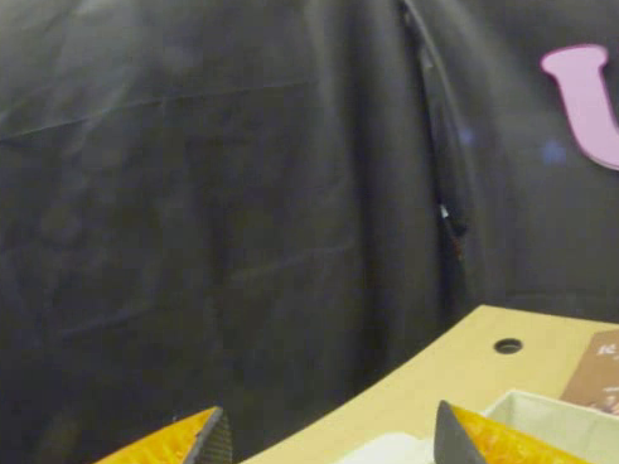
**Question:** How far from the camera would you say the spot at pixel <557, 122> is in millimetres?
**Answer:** Depth: 754 mm.

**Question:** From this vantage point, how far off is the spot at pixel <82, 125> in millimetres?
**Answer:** Somewhere near 609 mm.

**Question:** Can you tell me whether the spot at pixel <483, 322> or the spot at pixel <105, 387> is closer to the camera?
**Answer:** Pretty sure it's the spot at pixel <105, 387>.

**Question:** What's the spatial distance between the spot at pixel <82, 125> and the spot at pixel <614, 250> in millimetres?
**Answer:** Looks like 1072 mm.

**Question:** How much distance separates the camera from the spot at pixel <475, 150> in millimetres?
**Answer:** Approximately 906 mm.

